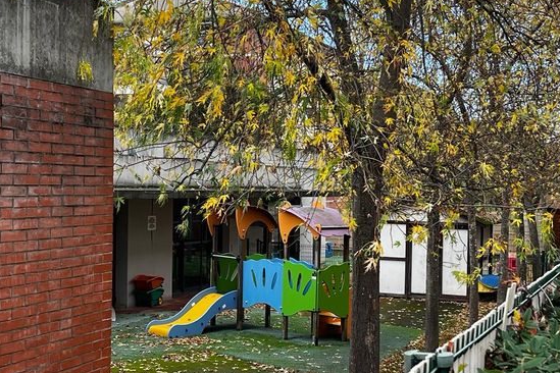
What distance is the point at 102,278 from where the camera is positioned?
205 inches

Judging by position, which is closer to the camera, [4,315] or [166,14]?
[4,315]

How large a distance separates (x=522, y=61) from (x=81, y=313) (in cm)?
698

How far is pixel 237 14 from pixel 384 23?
64.3 inches

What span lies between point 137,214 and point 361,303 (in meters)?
11.6

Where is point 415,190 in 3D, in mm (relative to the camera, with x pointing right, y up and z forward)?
(1215, -32, 6184)

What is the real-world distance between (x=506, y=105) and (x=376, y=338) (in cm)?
444

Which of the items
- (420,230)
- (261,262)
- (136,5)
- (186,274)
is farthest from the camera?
(186,274)

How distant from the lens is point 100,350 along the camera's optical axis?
520 centimetres

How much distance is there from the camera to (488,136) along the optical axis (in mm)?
9794

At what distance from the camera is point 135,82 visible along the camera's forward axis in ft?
20.1

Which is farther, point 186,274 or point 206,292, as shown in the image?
point 186,274

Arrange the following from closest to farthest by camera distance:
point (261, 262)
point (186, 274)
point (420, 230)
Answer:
1. point (420, 230)
2. point (261, 262)
3. point (186, 274)

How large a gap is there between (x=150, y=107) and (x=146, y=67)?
406 millimetres

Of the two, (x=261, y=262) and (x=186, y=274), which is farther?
(x=186, y=274)

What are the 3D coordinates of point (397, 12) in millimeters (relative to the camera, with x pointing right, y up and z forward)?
(1286, 1908, 7582)

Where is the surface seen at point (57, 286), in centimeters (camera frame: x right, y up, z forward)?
(-155, -70, 477)

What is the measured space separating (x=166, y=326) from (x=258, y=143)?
8.29 meters

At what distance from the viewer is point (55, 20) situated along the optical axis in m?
4.79

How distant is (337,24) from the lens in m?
7.58

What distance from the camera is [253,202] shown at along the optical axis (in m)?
20.8

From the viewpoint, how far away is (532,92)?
10.8m

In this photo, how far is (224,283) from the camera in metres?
16.2
